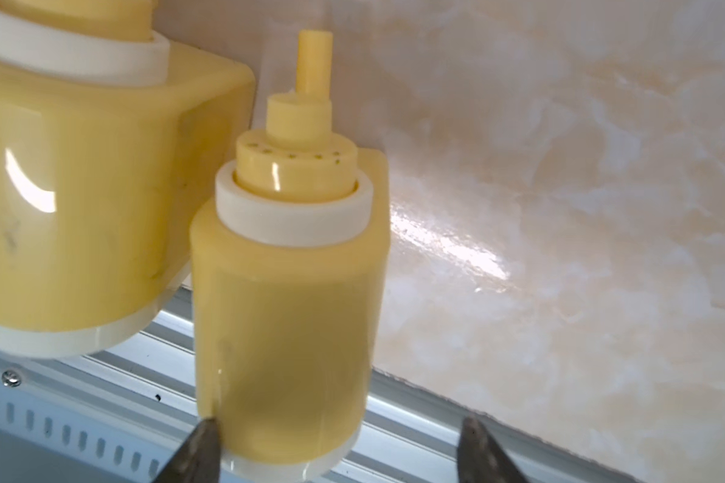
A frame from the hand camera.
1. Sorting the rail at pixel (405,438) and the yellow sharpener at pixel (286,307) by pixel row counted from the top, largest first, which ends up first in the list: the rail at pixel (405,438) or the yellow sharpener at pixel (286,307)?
the rail
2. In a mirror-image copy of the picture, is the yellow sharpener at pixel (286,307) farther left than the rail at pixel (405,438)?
no
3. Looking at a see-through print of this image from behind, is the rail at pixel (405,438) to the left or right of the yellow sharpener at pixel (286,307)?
left
